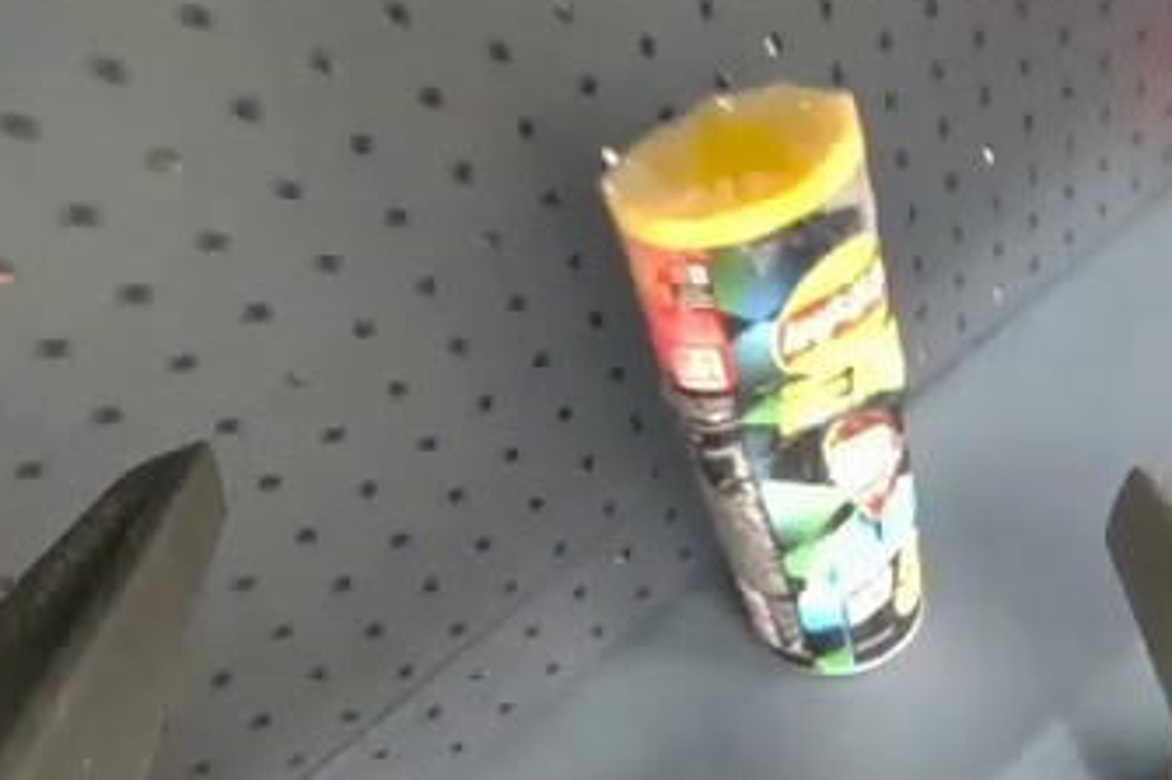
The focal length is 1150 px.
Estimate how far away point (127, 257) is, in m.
0.292
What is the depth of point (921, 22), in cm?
42.7
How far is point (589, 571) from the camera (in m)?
0.448
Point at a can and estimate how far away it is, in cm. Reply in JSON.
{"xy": [739, 197], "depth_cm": 29.6}
